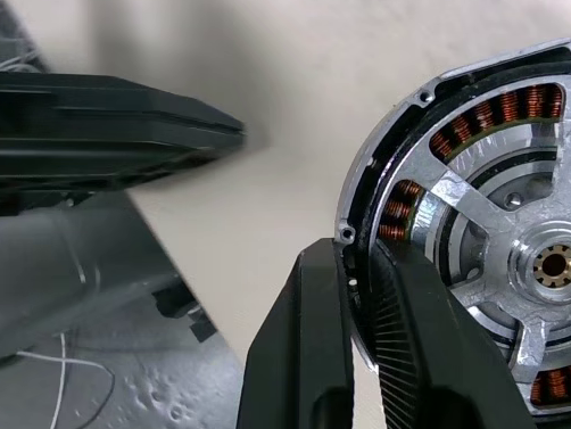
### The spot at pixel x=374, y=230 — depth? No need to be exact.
9 centimeters

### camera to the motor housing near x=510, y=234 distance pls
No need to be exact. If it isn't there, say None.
9 centimeters

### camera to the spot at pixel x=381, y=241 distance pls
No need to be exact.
9 centimeters

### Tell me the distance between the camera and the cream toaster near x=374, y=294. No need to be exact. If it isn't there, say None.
None

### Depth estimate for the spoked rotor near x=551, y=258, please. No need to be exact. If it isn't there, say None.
9 centimeters

